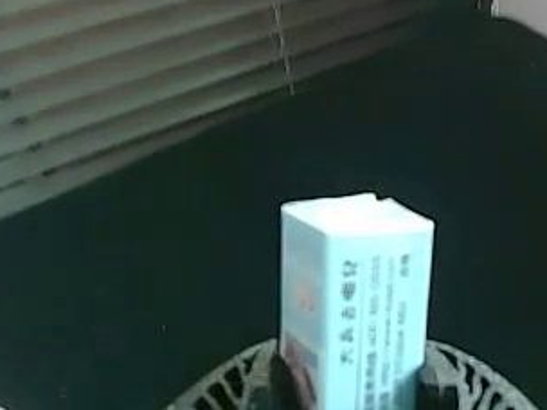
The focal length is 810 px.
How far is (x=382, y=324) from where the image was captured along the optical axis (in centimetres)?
12.2

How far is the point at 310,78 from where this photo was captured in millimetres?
692

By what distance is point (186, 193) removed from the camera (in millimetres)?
595

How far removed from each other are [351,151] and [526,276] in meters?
0.18

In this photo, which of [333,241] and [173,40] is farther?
[173,40]

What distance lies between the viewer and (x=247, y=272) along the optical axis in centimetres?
51.6

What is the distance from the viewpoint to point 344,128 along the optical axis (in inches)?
24.80

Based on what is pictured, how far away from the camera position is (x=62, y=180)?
62.8 centimetres

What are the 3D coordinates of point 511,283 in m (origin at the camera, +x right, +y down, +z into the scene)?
(0.141, 0.046, 0.467)

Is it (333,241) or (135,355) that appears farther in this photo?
(135,355)

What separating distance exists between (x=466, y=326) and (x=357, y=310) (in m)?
0.34

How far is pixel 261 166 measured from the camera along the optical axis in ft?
1.99

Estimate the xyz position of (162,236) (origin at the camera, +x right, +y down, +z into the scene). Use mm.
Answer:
(-73, 21, 561)

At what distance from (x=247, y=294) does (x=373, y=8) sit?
12.19 inches

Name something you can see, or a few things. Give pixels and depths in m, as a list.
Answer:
- small boxed eraser (357, 274): 0.119 m

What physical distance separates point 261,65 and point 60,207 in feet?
0.62

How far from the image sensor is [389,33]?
0.71 meters

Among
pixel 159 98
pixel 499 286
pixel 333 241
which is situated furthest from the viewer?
pixel 159 98
